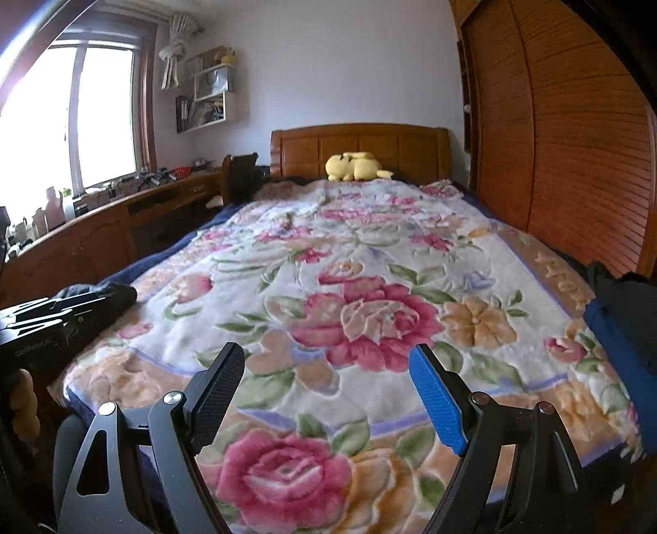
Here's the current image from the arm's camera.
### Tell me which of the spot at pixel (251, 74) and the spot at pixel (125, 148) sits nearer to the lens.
The spot at pixel (125, 148).

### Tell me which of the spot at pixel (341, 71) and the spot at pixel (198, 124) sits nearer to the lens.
The spot at pixel (341, 71).

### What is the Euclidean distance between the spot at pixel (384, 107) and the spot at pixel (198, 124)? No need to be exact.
1.6 meters.

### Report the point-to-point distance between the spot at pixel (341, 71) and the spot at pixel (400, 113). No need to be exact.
0.6 meters.

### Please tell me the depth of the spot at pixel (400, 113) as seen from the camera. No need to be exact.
1.6 meters.

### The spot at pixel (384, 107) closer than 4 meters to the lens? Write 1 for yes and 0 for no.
1

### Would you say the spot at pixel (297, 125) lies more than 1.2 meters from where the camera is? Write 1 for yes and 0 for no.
1

